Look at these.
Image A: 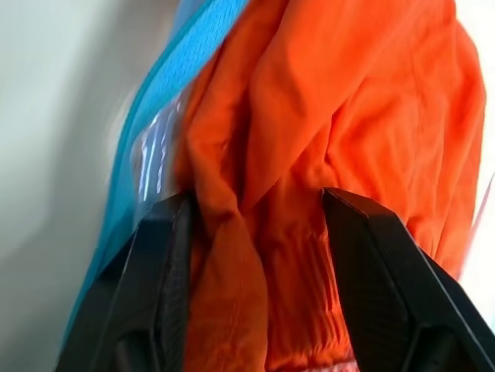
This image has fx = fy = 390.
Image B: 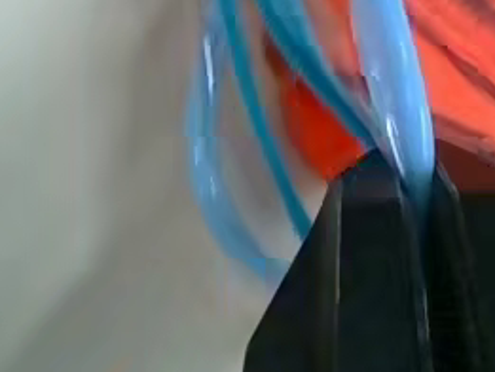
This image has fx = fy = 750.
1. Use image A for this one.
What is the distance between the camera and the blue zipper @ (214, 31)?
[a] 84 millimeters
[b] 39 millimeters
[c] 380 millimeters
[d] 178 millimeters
[a]
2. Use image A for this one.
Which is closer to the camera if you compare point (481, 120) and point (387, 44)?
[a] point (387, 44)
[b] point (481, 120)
[a]
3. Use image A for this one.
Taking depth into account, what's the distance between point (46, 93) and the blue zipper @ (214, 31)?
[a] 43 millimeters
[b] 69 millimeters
[a]
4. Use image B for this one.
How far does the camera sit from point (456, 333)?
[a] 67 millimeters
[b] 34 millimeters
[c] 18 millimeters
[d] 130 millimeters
[a]
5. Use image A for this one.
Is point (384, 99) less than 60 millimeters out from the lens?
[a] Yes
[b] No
[b]
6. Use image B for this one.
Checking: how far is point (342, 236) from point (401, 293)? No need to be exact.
9 millimeters
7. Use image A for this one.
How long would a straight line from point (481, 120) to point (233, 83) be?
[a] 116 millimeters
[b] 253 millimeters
[a]
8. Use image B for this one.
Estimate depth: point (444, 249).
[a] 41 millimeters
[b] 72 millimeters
[b]
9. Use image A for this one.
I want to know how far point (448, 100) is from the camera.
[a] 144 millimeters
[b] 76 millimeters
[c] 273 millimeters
[a]
